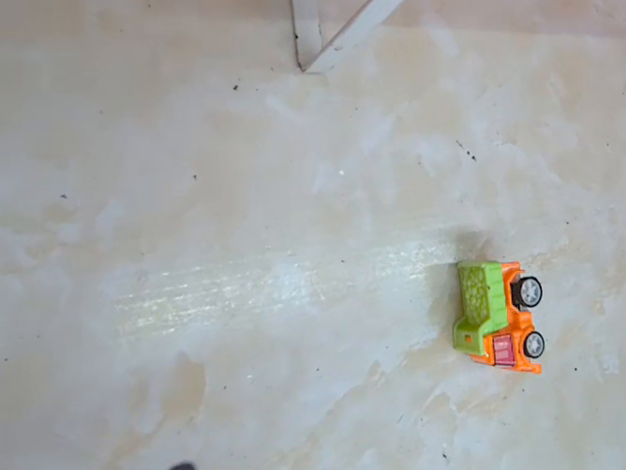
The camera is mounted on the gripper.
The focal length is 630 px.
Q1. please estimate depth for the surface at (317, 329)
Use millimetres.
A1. 276mm.

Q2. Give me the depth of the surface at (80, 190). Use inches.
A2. 9.7in.

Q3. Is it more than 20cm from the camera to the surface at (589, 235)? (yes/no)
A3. Yes.

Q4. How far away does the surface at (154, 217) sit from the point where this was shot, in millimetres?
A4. 256mm.

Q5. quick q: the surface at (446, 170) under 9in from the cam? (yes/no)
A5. No.

